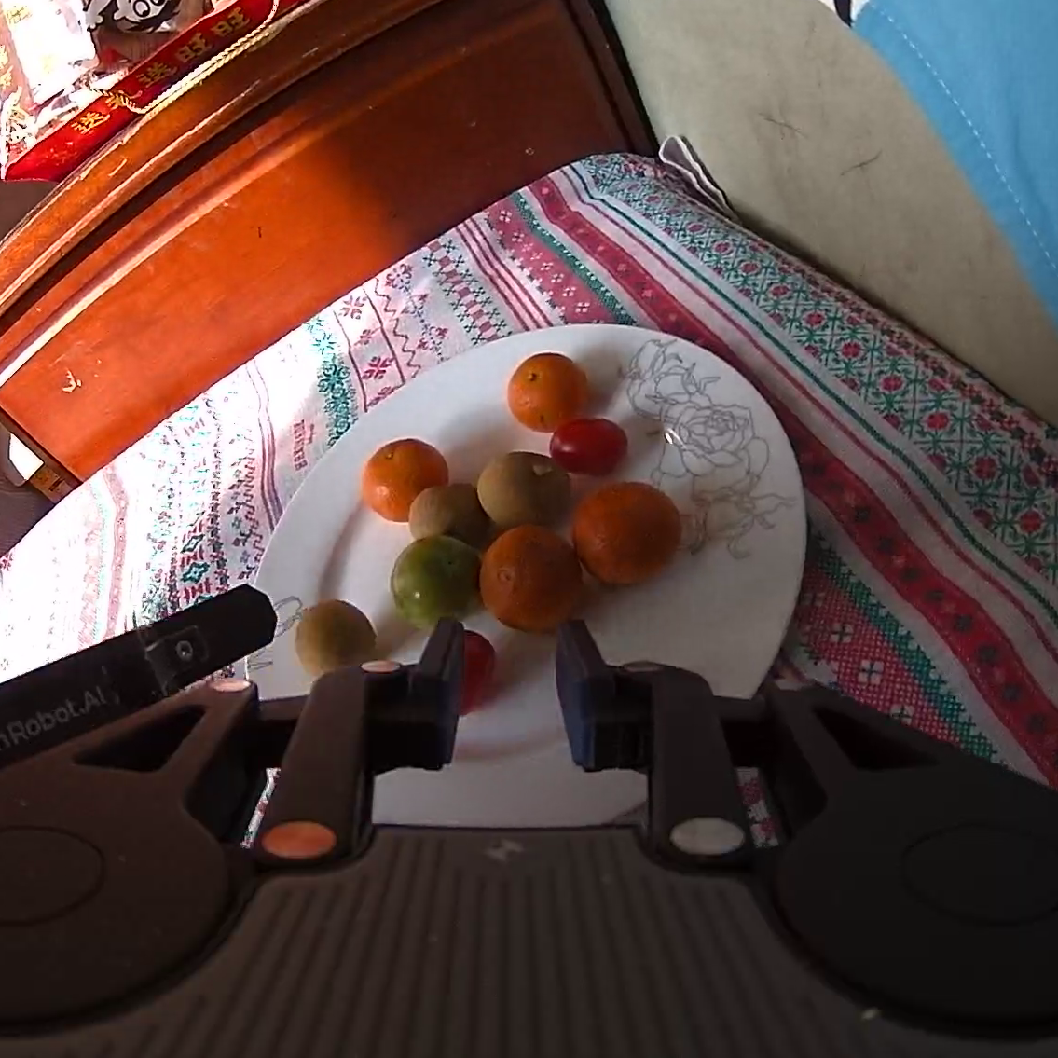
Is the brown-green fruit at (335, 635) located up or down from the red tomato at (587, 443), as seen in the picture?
Down.
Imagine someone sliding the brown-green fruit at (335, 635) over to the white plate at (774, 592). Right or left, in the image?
Right.
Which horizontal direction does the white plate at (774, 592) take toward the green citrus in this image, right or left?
Left.
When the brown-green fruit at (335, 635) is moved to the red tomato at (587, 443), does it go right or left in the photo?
Right.
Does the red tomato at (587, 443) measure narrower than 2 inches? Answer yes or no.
Yes.
